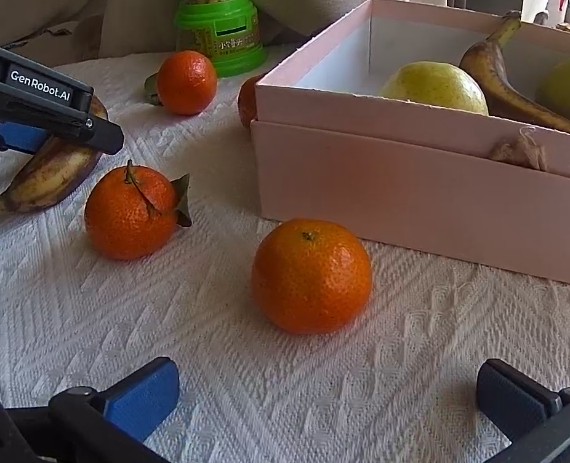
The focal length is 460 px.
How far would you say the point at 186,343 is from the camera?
0.540 ft

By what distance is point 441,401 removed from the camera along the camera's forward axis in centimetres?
13.8

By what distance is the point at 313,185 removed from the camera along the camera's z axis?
0.192 metres

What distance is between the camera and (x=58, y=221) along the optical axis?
231 millimetres

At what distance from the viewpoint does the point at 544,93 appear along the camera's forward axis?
0.244m

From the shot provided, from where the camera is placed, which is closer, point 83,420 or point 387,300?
point 83,420

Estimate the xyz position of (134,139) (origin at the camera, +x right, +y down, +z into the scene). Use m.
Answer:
(-0.102, -0.062, 0.295)

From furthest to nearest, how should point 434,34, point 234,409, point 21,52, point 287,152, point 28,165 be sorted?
point 21,52, point 434,34, point 28,165, point 287,152, point 234,409

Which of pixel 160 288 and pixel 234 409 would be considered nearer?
pixel 234 409

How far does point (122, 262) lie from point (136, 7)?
0.331 meters

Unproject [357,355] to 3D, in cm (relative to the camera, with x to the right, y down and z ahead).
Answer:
(2.5, 4.3, 15.5)

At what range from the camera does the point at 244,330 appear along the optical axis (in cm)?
16.8

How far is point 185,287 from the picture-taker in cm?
18.7

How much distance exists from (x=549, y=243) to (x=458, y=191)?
4.5cm

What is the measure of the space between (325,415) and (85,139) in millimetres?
193

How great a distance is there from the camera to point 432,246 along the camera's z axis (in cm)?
18.7

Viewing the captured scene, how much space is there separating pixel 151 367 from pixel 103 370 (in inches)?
1.99

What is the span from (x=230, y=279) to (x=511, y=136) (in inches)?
4.85

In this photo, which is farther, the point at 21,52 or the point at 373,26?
the point at 21,52

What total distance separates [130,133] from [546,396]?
294 millimetres

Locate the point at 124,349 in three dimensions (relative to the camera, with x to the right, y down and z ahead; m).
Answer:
(-0.062, 0.044, 0.164)

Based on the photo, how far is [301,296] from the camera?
0.484 ft

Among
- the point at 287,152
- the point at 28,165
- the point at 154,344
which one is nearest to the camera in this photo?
the point at 154,344
